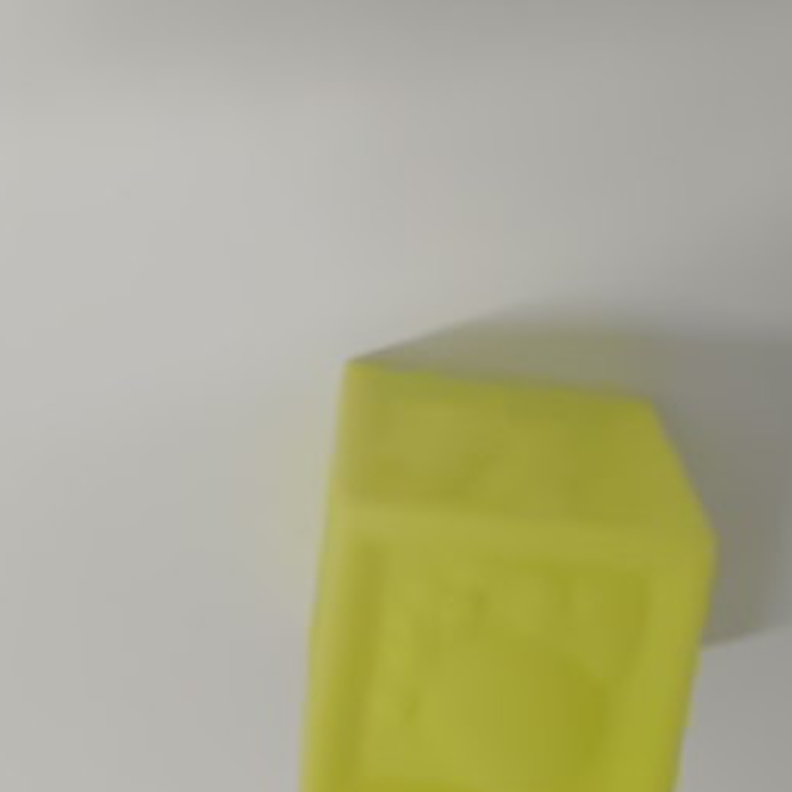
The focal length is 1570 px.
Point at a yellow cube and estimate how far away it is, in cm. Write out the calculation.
Position in the image: (517, 566)
Opposite edges: (318, 593), (697, 639)
Span in the image = √((697 - 318)² + (639 - 593)²) = 382 px
True span ≈ 5.5 cm
Distance = focal length · true span / span in the image = 1570 · 5.5 / 382 = 22.6 cm
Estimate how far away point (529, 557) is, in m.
0.223
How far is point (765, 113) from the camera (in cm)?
26.0
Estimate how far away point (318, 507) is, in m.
0.279
